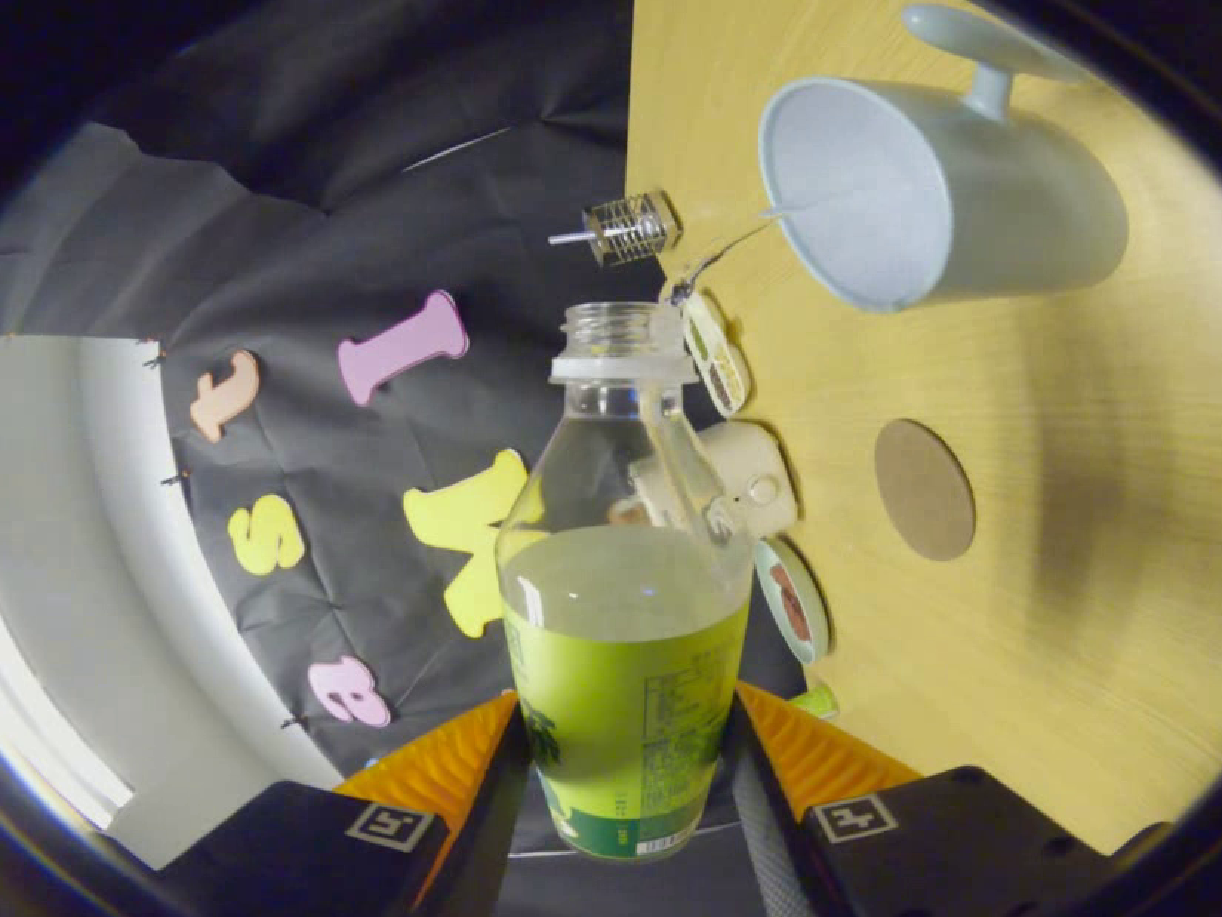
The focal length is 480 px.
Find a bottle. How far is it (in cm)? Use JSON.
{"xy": [625, 550], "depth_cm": 8.7}
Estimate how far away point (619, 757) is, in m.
0.092
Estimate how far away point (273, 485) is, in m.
0.826
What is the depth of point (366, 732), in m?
0.922
